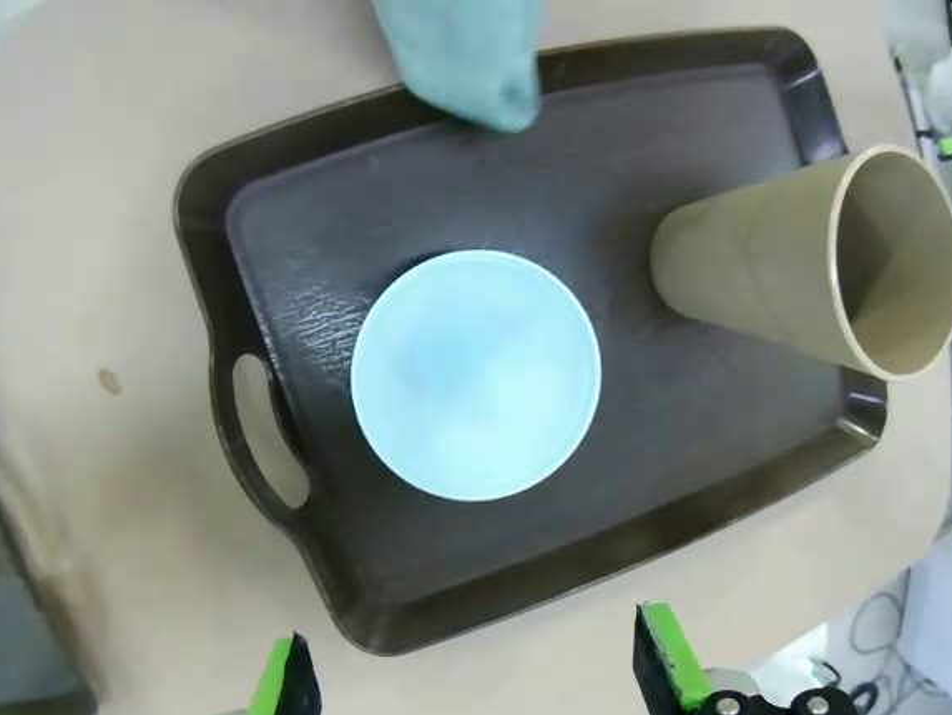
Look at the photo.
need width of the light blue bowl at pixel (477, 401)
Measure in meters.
0.120 meters
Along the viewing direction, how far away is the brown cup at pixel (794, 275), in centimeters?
19.3 centimeters
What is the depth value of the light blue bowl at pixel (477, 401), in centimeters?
28.3 centimeters
